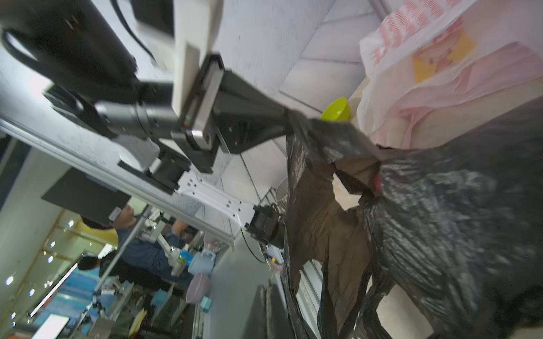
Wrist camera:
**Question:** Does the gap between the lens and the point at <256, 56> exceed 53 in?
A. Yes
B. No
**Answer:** B

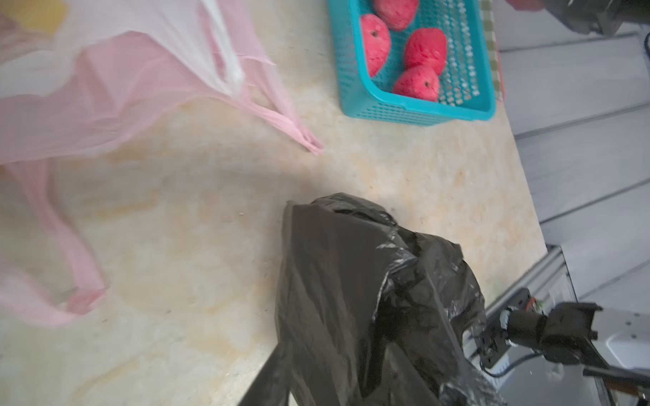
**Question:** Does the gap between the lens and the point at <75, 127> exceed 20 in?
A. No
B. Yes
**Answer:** A

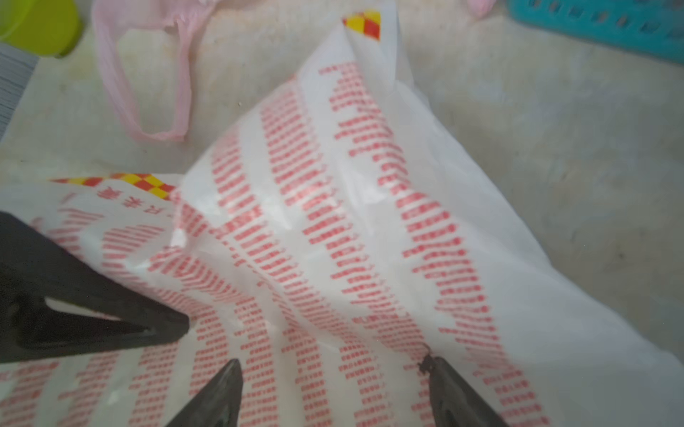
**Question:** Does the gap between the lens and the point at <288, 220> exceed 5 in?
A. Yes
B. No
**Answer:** B

